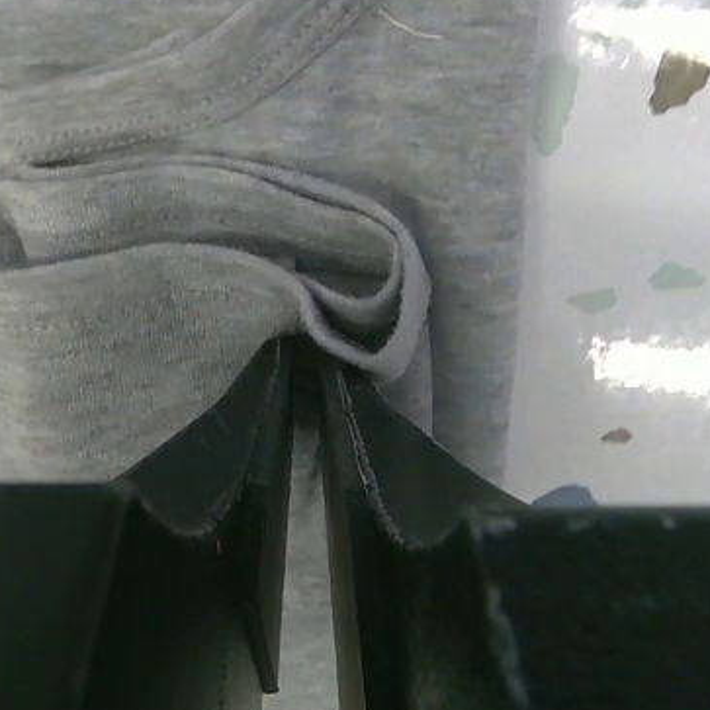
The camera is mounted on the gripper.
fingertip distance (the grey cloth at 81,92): 6.7 centimetres
